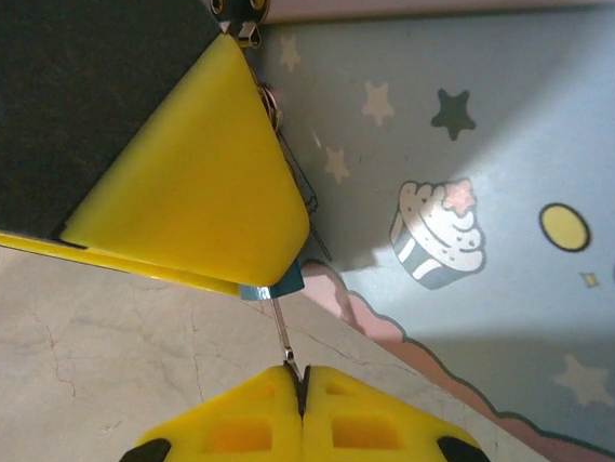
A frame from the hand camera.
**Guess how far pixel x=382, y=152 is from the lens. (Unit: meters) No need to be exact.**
0.07 m

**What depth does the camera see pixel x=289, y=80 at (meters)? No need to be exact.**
0.08 m

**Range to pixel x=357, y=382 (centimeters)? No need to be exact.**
8 cm

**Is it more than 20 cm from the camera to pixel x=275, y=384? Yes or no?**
No

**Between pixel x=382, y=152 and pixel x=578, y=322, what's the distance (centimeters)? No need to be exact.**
4 cm

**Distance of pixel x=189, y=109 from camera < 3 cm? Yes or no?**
No

